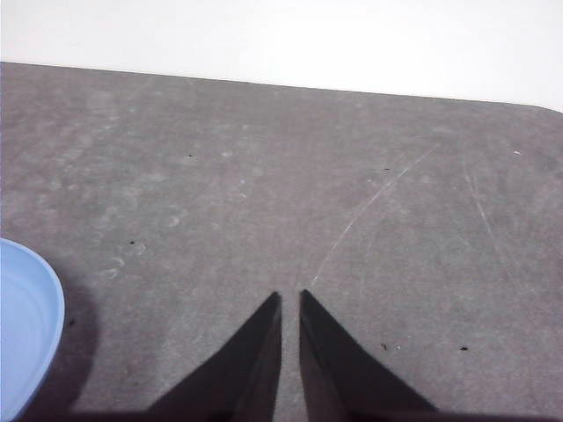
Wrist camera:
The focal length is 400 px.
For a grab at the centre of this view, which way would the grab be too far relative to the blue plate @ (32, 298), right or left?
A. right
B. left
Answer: A.
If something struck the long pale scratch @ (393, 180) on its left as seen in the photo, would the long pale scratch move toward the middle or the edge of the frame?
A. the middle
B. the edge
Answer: B.
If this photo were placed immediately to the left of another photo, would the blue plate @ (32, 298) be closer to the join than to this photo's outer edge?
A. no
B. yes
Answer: A.
